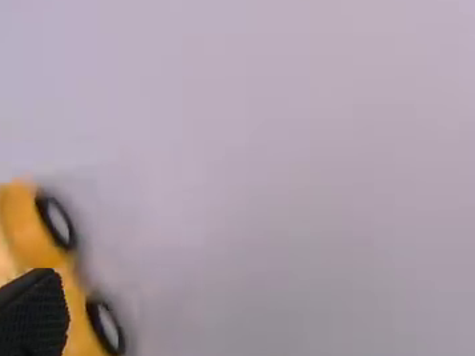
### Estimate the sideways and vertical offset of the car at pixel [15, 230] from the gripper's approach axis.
left by 109 millimeters / down by 51 millimeters

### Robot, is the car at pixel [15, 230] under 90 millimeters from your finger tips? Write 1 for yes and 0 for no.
0

